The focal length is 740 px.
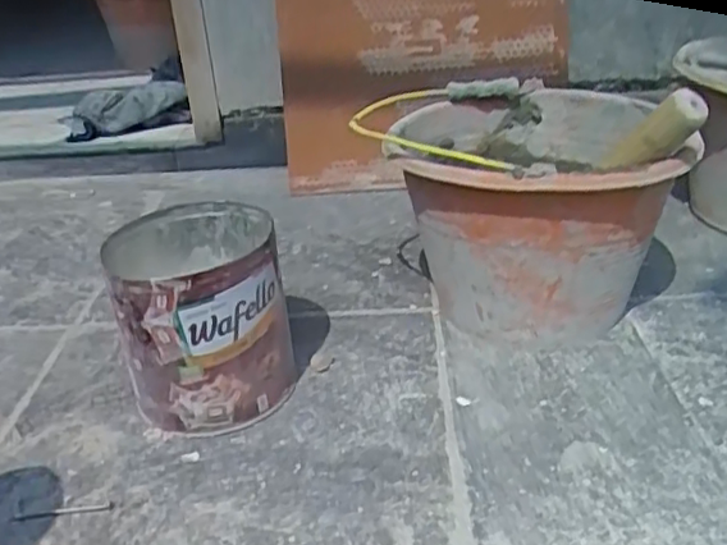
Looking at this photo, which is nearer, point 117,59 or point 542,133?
point 542,133

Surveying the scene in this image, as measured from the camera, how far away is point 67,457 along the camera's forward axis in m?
0.640

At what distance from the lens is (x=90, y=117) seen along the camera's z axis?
131.6 cm

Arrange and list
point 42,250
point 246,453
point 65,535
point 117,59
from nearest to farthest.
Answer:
point 65,535 < point 246,453 < point 42,250 < point 117,59

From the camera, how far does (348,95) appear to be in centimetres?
107.1

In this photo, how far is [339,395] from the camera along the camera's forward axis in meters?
0.681

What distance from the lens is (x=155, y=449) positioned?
632mm

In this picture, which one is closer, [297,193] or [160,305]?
[160,305]

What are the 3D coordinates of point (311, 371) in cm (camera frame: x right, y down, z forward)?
(-5.0, 9.6, 71.2)

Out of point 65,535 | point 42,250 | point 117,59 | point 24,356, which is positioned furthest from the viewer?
point 117,59

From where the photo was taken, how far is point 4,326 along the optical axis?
84.9 centimetres

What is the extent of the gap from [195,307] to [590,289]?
1.162ft

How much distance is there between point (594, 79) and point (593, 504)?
0.802 metres

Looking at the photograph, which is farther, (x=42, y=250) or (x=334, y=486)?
(x=42, y=250)

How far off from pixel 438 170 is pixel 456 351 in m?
0.200

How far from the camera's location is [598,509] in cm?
54.1

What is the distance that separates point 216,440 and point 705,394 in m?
0.428

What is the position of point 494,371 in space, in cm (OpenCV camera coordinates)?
(12.4, 9.3, 69.5)

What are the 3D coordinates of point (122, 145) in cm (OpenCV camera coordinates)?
(-42.2, -22.3, 128.9)

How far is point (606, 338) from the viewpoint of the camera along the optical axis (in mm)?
732

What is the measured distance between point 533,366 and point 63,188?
0.898m

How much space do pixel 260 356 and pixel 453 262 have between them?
8.02 inches

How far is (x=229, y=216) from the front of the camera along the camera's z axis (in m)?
0.705
